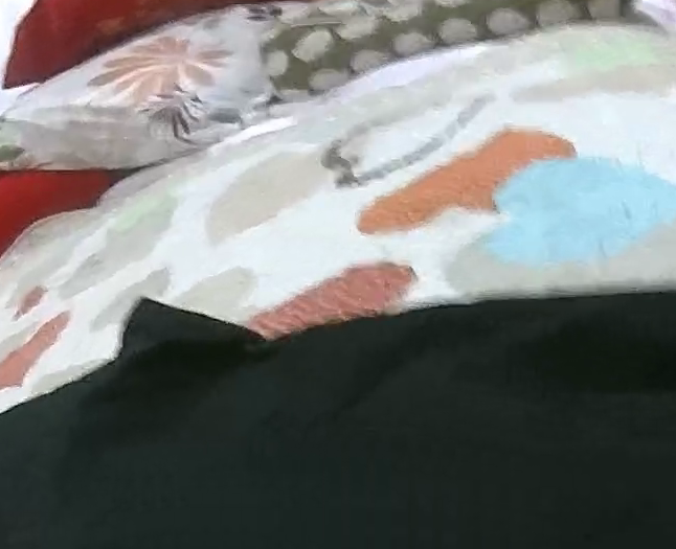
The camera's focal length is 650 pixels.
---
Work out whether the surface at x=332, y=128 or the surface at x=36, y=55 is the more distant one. surface at x=36, y=55
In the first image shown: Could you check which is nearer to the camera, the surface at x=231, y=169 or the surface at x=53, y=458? surface at x=53, y=458
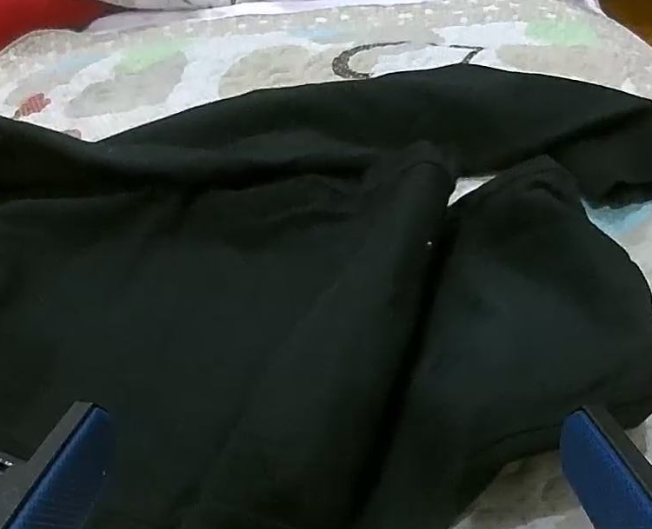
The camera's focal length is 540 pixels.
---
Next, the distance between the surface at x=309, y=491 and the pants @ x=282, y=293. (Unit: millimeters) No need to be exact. 108
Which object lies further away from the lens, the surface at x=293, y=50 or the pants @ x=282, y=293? surface at x=293, y=50
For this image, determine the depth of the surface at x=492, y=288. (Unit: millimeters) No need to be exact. 210
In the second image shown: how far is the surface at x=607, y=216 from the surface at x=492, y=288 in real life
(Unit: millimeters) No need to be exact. 103
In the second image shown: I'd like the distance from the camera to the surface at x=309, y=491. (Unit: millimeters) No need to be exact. 148
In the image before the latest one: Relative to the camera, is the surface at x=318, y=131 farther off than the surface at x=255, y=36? No
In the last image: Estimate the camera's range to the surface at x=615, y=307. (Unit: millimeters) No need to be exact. 169
